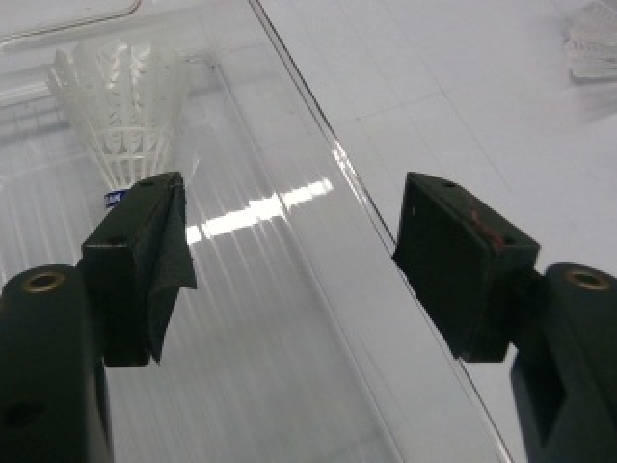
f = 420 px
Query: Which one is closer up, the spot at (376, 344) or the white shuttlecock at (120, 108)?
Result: the white shuttlecock at (120, 108)
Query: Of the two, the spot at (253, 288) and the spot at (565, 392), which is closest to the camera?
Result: the spot at (565, 392)
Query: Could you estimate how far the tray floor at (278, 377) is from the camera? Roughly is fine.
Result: 18 cm
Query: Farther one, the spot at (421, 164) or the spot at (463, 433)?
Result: the spot at (421, 164)
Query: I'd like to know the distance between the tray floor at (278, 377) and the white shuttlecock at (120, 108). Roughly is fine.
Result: 13 cm
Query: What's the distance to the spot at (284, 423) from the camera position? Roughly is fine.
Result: 18 cm
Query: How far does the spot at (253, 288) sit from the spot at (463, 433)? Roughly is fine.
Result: 11 cm
